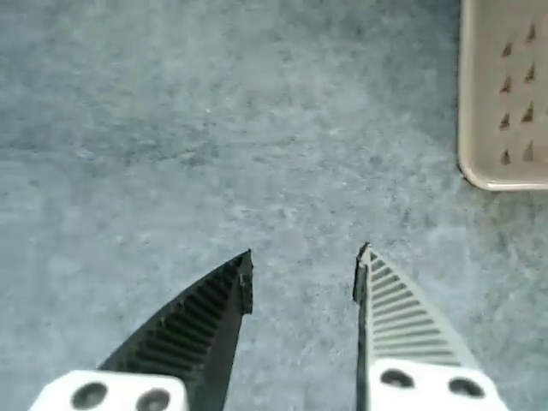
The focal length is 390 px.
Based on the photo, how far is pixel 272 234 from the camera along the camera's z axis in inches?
7.94

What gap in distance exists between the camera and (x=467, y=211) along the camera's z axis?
20.1cm

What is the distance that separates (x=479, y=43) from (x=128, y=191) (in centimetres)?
18.7

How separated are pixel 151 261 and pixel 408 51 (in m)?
0.171

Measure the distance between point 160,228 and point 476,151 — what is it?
0.163 m

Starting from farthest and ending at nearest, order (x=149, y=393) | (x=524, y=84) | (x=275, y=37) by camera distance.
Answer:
1. (x=275, y=37)
2. (x=524, y=84)
3. (x=149, y=393)

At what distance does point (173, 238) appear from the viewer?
7.95 inches

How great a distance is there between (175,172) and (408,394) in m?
0.159

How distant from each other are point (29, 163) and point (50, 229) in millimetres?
36

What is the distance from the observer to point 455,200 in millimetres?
201

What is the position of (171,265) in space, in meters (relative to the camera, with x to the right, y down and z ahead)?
(-0.053, 0.031, 0.202)

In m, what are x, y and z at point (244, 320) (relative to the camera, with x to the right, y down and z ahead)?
(-0.015, 0.061, 0.202)

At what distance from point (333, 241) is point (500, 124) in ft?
0.303

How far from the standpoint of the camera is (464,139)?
194mm

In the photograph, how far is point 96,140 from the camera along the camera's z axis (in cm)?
20.1

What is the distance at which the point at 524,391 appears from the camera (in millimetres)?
203

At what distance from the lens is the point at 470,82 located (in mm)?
192

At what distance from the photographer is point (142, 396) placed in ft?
0.234

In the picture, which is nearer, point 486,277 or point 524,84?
point 524,84

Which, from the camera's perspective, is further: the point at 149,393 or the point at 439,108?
the point at 439,108

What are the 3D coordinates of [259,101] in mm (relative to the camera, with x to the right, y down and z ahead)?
(-7, -53, 200)

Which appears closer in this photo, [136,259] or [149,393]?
[149,393]

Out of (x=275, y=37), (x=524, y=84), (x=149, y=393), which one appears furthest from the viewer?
(x=275, y=37)
